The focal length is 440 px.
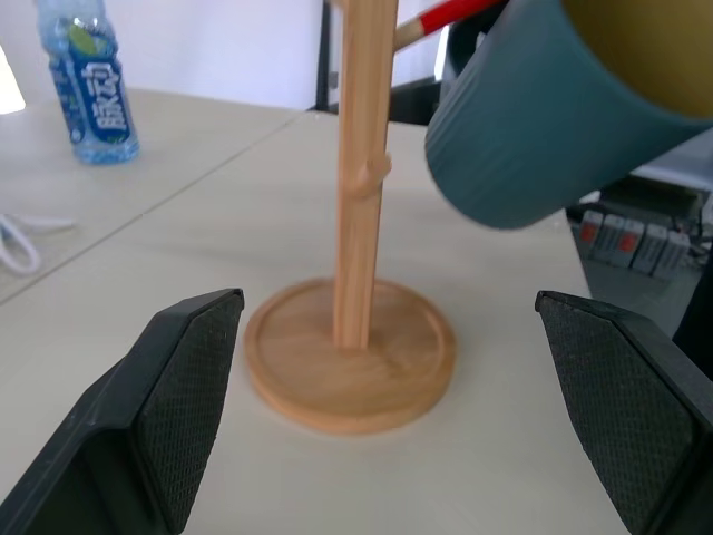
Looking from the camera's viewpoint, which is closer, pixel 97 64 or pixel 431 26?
pixel 431 26

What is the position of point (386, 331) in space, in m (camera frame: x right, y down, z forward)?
(0.018, 0.038, 0.269)

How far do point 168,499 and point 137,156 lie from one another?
1.713ft

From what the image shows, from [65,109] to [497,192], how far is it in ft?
1.557

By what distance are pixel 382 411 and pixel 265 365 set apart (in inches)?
2.68

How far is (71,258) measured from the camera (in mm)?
327

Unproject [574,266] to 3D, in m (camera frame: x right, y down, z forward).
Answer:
(0.185, -0.002, 0.373)

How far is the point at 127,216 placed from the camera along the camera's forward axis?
0.383m

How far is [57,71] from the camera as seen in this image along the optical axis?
438mm

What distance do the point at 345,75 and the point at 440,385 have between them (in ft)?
0.528

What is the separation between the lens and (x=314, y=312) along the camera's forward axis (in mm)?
279

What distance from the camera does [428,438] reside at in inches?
8.66

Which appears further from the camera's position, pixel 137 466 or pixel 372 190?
pixel 372 190

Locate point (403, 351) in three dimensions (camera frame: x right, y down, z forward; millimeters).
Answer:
(28, 48, 256)

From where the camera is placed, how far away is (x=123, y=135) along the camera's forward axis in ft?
1.572

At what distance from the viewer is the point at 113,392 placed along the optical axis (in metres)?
0.060

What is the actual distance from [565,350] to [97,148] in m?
0.518

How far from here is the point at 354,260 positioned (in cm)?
22.3

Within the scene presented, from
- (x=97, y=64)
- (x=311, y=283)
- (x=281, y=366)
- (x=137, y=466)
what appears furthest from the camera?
(x=97, y=64)

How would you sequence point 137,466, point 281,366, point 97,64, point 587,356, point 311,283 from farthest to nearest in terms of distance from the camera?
point 97,64, point 311,283, point 281,366, point 587,356, point 137,466

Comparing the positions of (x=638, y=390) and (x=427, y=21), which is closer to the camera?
(x=638, y=390)

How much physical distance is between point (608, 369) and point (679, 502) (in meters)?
0.020

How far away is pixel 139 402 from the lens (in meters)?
0.059
